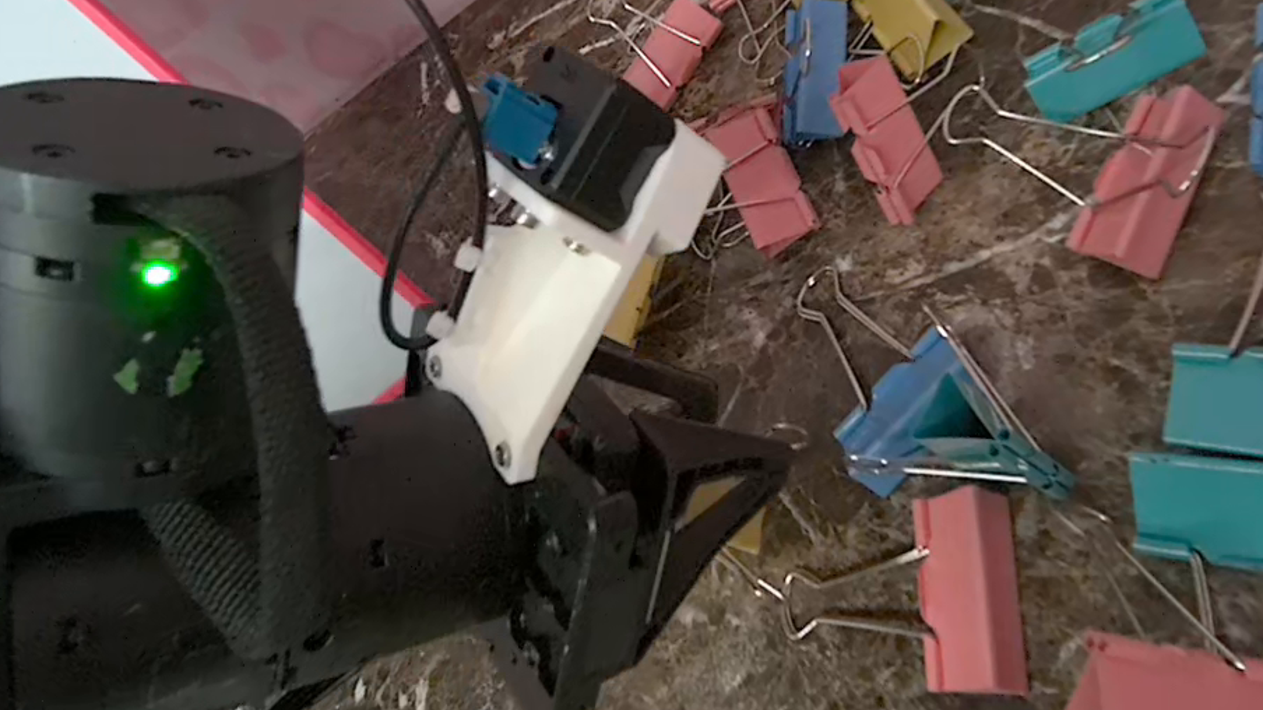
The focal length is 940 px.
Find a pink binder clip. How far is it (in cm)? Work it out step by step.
Position in the image: (873, 111)
Edges: (852, 63), (917, 210)
Size in the image = sqrt((917 - 852)**2 + (210 - 63)**2) = 161 px
Actual size ~ 5.6 cm
Depth = focal length * actual size / size in the image = 940 * 5.6 / 161 = 32.7 cm
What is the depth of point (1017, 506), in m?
0.28
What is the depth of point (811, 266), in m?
0.37
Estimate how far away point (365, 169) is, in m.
0.64
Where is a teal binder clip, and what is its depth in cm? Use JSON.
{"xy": [1135, 46], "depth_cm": 29.5}
